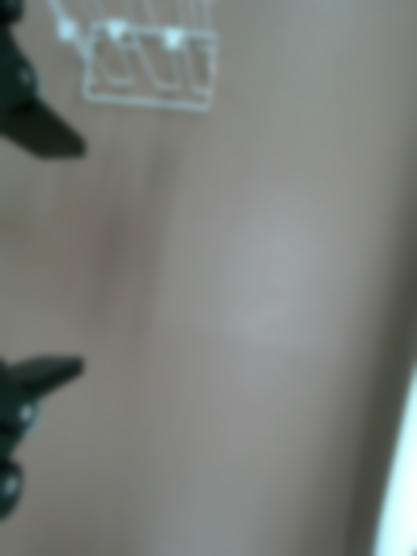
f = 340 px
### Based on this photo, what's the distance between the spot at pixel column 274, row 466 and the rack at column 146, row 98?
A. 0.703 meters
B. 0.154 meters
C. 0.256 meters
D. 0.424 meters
A

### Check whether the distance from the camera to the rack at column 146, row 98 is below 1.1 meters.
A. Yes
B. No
A

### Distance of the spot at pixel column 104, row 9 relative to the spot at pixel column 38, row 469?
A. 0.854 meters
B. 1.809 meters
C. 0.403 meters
A

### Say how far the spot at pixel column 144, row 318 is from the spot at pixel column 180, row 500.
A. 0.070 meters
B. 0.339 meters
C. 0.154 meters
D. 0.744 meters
B

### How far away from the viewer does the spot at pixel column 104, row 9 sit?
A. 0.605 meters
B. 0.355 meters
A

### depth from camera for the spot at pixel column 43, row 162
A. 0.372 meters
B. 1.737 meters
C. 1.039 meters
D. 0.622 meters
D

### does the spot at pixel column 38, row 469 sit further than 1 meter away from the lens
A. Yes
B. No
B

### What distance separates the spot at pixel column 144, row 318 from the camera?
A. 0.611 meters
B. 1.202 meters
A

